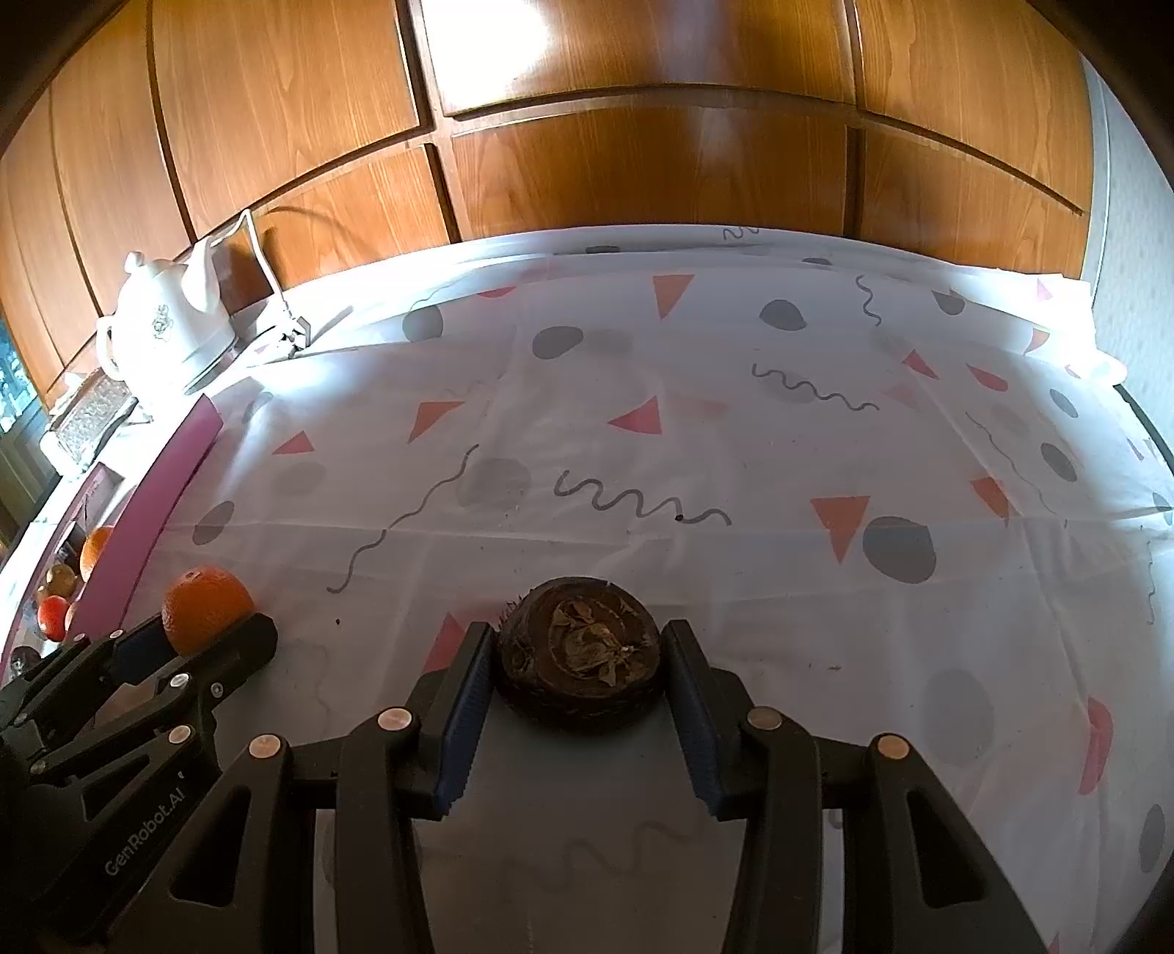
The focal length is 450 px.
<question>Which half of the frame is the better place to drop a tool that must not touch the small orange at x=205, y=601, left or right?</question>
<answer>right</answer>
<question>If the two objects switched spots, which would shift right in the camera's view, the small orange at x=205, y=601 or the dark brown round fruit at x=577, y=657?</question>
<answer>the small orange</answer>
